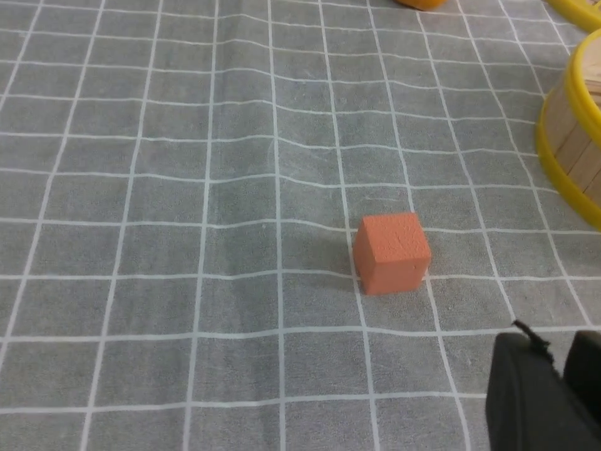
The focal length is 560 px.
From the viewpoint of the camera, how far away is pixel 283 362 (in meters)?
0.308

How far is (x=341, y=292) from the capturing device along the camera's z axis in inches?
13.32

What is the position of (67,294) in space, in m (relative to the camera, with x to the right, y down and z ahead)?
(-0.130, 0.039, 0.325)

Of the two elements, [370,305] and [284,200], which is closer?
[370,305]

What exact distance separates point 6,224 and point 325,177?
0.203 m

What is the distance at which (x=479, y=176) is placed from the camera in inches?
16.26

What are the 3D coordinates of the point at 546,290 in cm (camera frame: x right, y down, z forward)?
(15.8, 4.2, 35.6)

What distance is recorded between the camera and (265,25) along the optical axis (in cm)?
50.7

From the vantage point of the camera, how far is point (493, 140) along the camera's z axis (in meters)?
0.441

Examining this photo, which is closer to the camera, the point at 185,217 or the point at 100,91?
the point at 185,217

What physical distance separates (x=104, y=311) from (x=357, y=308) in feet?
0.467

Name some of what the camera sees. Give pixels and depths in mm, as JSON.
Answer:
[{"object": "orange cube", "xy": [391, 252], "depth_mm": 322}]

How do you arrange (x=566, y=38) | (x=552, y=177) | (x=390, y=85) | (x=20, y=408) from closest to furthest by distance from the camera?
1. (x=20, y=408)
2. (x=552, y=177)
3. (x=390, y=85)
4. (x=566, y=38)

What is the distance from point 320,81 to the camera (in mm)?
468

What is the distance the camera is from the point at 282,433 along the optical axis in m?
0.284

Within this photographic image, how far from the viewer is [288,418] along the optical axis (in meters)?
0.289

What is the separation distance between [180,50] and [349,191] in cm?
19.7

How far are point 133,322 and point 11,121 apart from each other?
189 millimetres
